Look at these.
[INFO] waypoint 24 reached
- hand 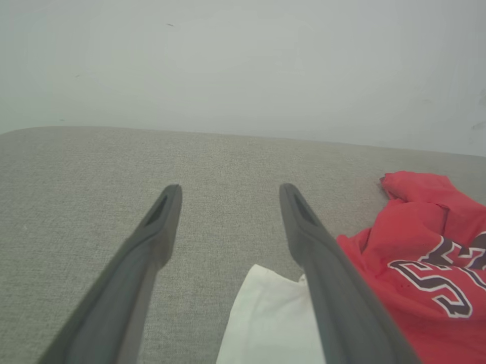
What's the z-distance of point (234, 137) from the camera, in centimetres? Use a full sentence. Measured from the camera, point (234, 137) is 45.8 cm away.
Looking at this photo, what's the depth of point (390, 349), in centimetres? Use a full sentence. Point (390, 349) sits 5.0 cm from the camera.
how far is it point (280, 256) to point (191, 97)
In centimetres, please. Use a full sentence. The actual distance between point (280, 256) and point (191, 97) is close to 46.4 cm.
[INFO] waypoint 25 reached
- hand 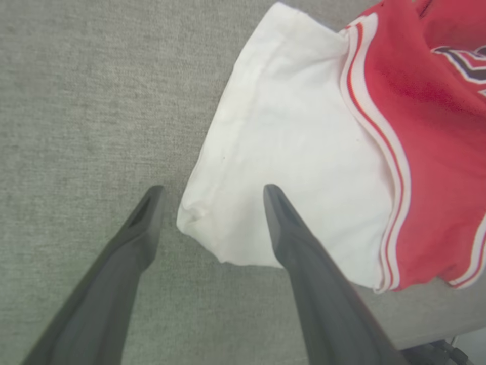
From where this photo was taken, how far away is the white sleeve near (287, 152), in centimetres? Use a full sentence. Measured from the camera, the white sleeve near (287, 152) is 14.3 cm away.
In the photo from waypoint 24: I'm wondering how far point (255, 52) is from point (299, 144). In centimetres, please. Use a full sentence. In the real scene, point (299, 144) and point (255, 52) are separated by 24.3 cm, point to point.
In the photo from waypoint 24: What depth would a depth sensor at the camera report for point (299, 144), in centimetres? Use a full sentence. Point (299, 144) appears at a camera distance of 45.6 cm.
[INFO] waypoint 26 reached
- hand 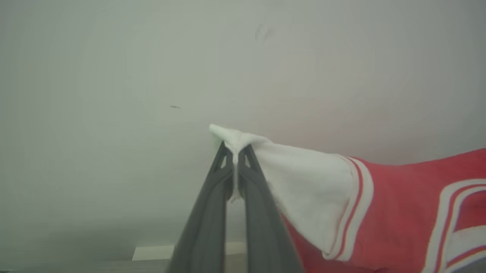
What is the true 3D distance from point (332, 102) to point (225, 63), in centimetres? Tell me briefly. Straight-line distance, point (332, 102) to point (225, 63): 16.1 cm.
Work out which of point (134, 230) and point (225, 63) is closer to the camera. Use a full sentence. In the depth comparison of point (134, 230) and point (225, 63), the closer one is point (225, 63).
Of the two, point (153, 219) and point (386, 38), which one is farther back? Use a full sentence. Given point (153, 219) and point (386, 38), the farther one from the lens is point (153, 219).
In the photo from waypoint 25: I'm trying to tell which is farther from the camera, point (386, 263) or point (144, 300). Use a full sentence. Of point (386, 263) and point (144, 300), the more remote from the camera is point (386, 263).
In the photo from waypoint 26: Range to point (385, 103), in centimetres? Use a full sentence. Point (385, 103) is at a depth of 27.2 cm.
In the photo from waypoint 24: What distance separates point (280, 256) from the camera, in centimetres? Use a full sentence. From the lens, point (280, 256) is about 23.7 cm away.
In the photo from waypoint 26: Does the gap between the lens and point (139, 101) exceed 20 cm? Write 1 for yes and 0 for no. 1
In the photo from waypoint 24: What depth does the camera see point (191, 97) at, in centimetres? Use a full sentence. The camera sees point (191, 97) at a depth of 57.8 cm.
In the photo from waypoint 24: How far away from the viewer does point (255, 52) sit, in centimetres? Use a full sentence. From where the picture was taken, point (255, 52) is about 53.6 cm away.
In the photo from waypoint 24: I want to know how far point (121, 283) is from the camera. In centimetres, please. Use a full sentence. The z-distance from the camera to point (121, 283) is 6.3 cm.
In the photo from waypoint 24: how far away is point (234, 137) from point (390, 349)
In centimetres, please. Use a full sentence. The estimated distance from point (234, 137) to point (390, 349) is 42.7 cm.
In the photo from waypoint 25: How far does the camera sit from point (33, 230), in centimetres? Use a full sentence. The depth of point (33, 230) is 10.2 cm.
